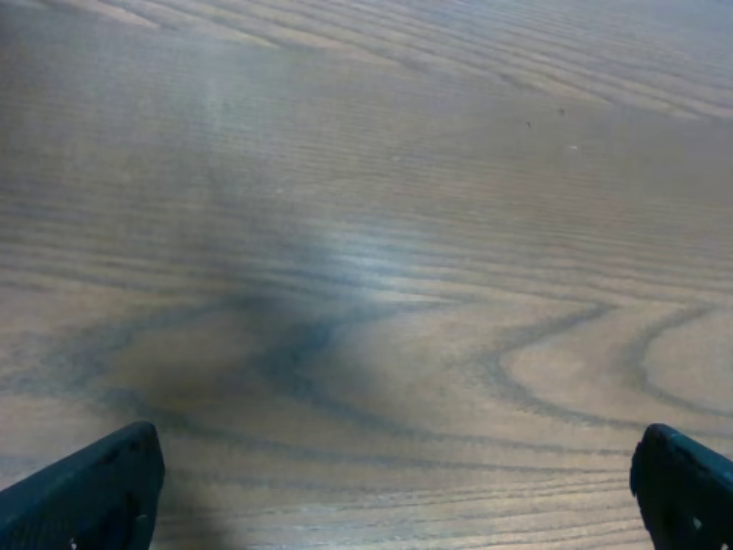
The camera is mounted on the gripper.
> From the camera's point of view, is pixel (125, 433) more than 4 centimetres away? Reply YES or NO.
YES
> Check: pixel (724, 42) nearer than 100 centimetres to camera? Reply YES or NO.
YES
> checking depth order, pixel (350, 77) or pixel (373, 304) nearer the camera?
pixel (373, 304)
